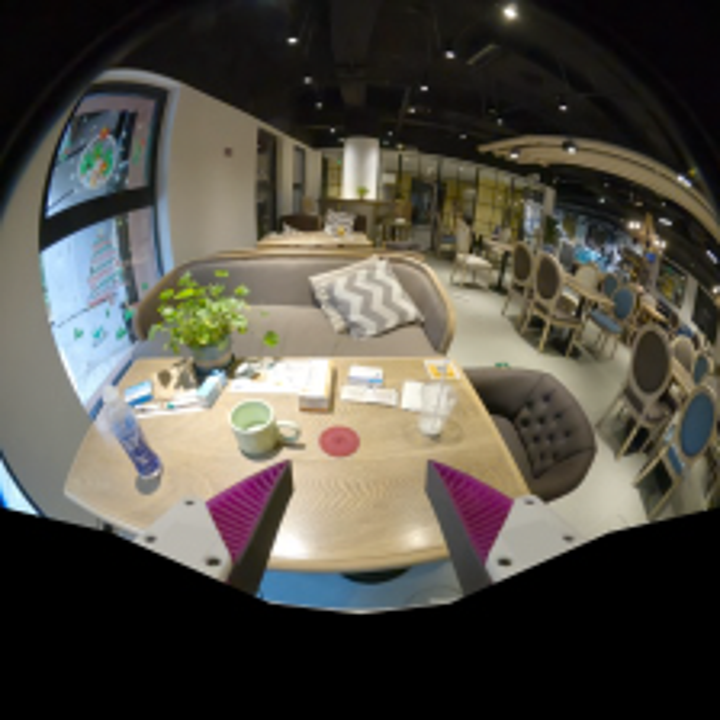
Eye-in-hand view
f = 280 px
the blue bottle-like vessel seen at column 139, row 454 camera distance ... 41 cm
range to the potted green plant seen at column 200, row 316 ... 66 cm
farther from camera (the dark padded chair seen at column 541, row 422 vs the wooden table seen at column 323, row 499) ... The dark padded chair
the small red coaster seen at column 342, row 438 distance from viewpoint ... 62 cm
